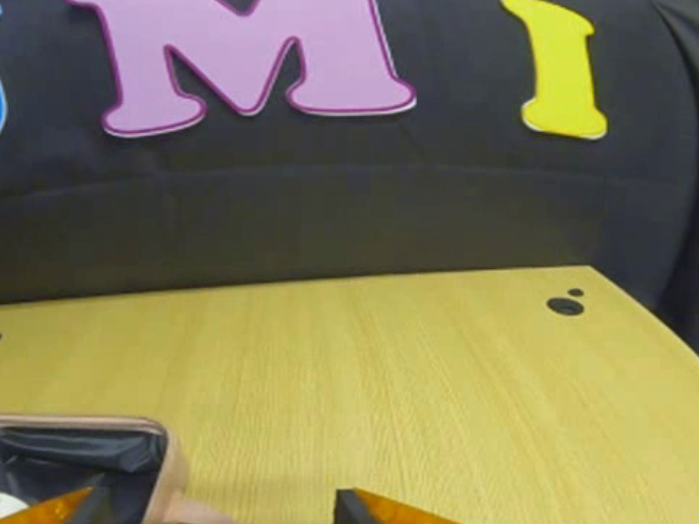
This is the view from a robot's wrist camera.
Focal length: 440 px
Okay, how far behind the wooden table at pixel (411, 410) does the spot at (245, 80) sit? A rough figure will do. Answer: 89 mm
